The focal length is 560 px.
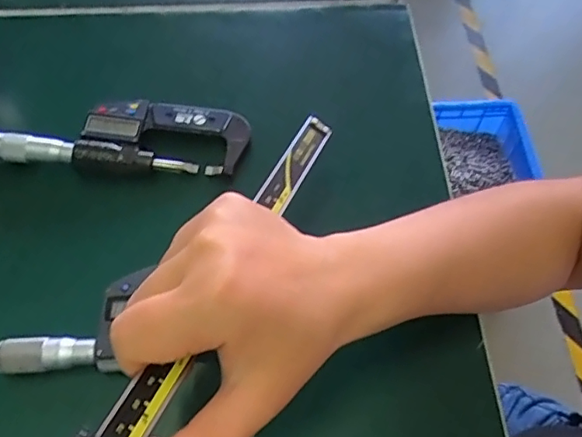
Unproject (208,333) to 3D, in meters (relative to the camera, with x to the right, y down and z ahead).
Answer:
(-0.030, 0.042, 0.207)

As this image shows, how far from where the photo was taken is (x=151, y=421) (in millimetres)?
210

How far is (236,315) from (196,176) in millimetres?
190

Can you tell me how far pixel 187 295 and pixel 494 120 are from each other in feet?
3.447

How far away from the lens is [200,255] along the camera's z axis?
0.211 m

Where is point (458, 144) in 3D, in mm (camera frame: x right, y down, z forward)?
(339, -150, 1139)

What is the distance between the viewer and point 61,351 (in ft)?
1.013

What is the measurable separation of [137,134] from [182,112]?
35mm

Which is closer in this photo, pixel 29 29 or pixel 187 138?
pixel 187 138

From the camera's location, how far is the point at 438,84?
150.6cm

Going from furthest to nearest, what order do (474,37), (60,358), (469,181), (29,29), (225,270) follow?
1. (474,37)
2. (469,181)
3. (29,29)
4. (60,358)
5. (225,270)

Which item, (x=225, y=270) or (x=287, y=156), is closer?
(x=225, y=270)

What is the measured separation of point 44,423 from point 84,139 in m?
0.176

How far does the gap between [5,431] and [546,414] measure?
439mm

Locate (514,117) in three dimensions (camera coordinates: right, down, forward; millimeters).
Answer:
(432, -194, 1083)

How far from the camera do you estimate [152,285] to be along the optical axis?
22.1 cm

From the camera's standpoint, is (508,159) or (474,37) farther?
(474,37)

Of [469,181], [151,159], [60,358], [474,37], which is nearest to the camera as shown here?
[60,358]

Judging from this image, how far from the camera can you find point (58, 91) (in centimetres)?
50.0

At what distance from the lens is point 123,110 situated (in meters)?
0.387

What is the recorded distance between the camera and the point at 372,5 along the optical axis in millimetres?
471

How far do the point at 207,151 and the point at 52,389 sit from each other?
0.175 m

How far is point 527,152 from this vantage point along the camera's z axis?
3.402 ft
